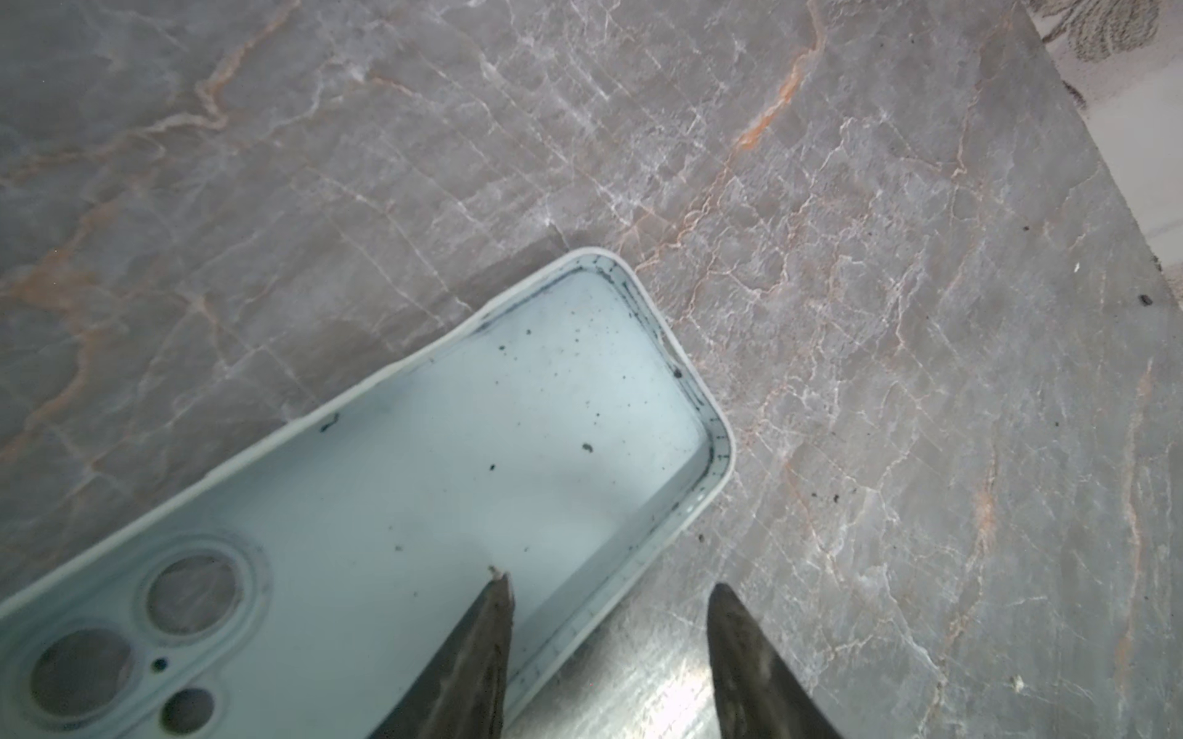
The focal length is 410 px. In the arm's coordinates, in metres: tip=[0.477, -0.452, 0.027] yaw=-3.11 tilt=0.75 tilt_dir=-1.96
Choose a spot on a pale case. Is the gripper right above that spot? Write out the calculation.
Pale case: pixel (448, 479)
Where the gripper would land: (583, 587)
Offset right in the picture ≈ -0.034 m
Offset up in the picture ≈ 0.025 m
Picture right, in the arm's axes = (cos(yaw), sin(yaw)) = (cos(-3.11), sin(-3.11)) = (-1.000, -0.032)
Picture up, in the arm's axes = (-sin(yaw), cos(yaw)) = (0.032, -1.000)
Move = offset right * picture right + offset up * picture up = -0.034 * (-1.000, -0.032) + 0.025 * (0.032, -1.000) = (0.035, -0.024) m
Goal = tip + move = (0.477, -0.452) + (0.035, -0.024) = (0.512, -0.476) m
Length of the move = sqrt(0.035^2 + (-0.024)^2) = 0.042 m
Lined up (within 0.02 m)? 0.042 >= 0.02, so no
